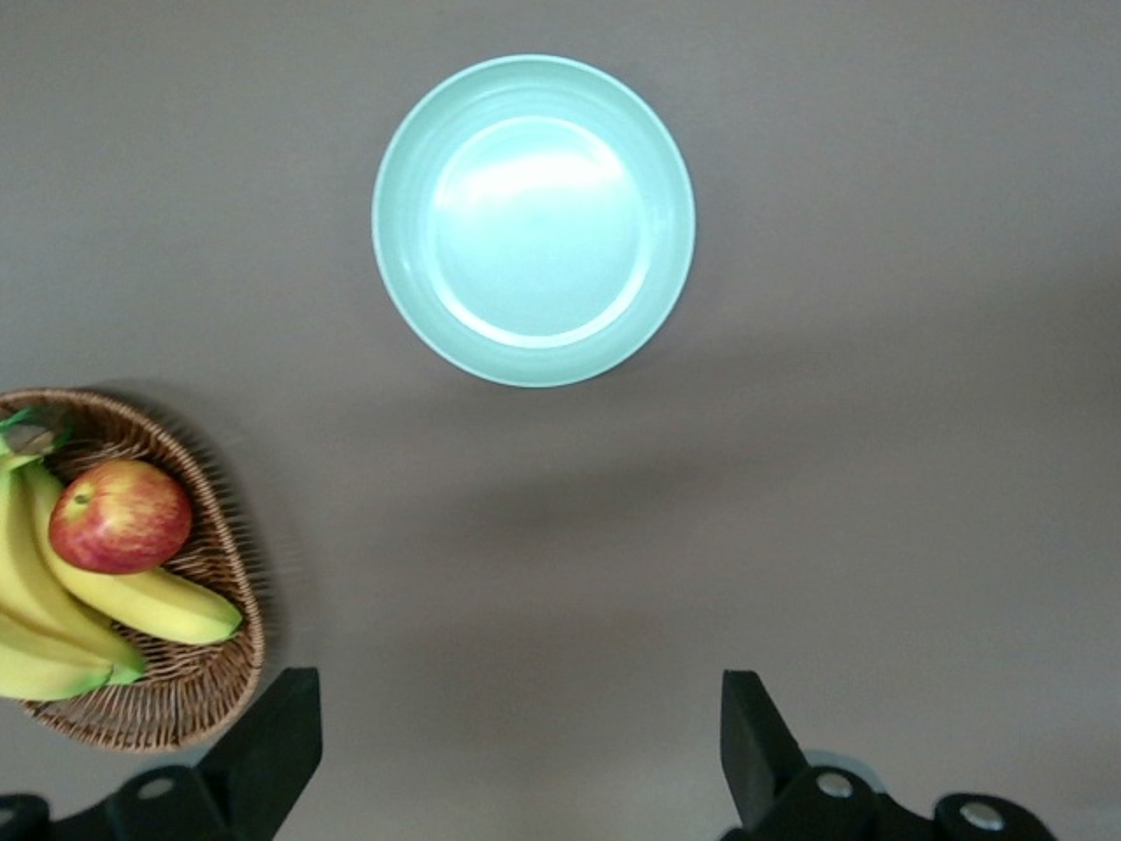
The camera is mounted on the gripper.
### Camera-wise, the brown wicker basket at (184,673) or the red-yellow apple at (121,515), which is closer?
the red-yellow apple

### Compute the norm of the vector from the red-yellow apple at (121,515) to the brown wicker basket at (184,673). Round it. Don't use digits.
seventeen centimetres

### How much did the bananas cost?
The photo doesn't show what the bananas cost, so I can't tell.

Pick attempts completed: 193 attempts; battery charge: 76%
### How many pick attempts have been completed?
193 pick attempts have been completed.

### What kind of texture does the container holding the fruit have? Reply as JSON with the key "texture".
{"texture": "woven"}

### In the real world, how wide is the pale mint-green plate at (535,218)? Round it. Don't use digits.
twenty centimetres

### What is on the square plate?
The plate is actually round, and there is nothing on it.

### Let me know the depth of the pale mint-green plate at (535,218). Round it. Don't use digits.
forty-four centimetres

